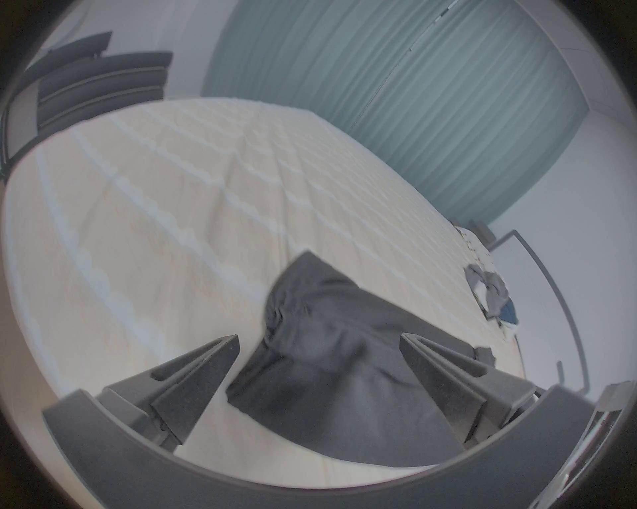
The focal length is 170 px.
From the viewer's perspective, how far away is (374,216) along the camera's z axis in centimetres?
35.1

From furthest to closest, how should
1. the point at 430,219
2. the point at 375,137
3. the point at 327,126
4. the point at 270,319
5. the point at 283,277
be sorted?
the point at 375,137 → the point at 327,126 → the point at 430,219 → the point at 283,277 → the point at 270,319

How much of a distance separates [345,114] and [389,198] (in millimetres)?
1158

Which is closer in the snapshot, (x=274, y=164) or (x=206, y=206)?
(x=206, y=206)

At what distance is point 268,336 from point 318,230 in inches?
5.78

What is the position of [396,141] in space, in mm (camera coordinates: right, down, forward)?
(655, -933, 1184)

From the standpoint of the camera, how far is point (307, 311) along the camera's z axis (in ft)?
0.46

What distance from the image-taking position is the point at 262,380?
0.302ft

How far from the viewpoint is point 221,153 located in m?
0.21

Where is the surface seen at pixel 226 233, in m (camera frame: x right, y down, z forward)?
(-0.086, -0.020, 0.151)

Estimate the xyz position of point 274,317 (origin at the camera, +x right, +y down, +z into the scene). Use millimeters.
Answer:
(-33, 49, 128)

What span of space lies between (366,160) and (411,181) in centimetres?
92.8

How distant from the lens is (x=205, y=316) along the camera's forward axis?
0.342 feet

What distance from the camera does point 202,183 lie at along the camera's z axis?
166mm

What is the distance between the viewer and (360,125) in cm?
118.2

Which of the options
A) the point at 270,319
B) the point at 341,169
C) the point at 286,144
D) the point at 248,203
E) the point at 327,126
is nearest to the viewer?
the point at 270,319

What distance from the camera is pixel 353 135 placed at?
4.092ft

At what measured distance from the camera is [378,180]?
1.923 ft

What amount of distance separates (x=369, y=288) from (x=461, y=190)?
5.825 ft

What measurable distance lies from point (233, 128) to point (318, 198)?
0.24 metres

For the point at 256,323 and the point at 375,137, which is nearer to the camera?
the point at 256,323

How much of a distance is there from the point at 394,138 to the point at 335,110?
21.10 inches

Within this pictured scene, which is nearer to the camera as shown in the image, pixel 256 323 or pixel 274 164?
pixel 256 323
